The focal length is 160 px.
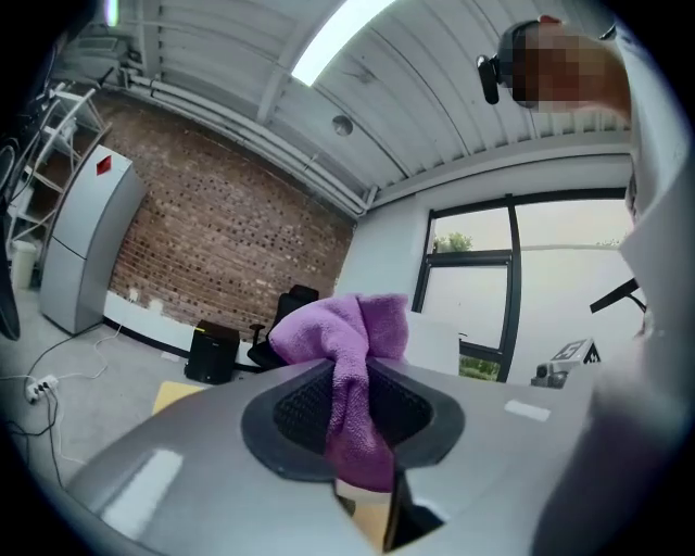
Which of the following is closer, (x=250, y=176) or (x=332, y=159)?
(x=250, y=176)

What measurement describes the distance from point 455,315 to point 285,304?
169.9 cm

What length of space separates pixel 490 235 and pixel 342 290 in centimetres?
185.8

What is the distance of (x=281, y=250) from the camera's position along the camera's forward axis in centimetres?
190.6

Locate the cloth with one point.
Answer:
(353, 370)

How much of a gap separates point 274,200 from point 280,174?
392 mm

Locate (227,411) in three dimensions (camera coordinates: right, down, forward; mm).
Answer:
(-51, 58, 49)

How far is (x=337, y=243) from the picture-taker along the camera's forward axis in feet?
7.880

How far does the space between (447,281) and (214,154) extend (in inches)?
116.20

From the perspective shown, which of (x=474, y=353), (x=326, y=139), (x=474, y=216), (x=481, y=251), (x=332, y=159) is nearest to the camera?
(x=474, y=353)

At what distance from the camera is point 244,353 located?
5.316ft

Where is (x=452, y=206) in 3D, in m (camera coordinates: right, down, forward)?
(1.283, -0.848, 1.698)

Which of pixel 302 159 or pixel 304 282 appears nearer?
pixel 302 159

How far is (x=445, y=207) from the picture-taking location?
5.792ft

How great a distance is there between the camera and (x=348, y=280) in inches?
88.02

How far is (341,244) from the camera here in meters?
2.448

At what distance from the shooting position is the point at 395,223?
1957 millimetres

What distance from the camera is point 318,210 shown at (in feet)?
7.205
